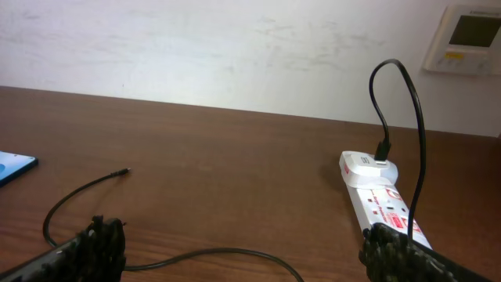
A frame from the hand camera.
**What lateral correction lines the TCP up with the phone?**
343 mm to the left

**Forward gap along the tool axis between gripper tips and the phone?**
248 mm

